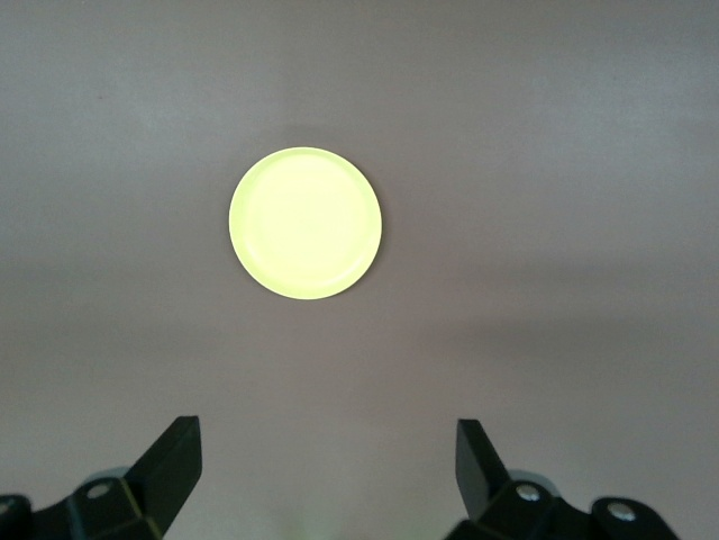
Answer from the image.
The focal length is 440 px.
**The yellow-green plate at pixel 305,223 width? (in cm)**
18.4 centimetres

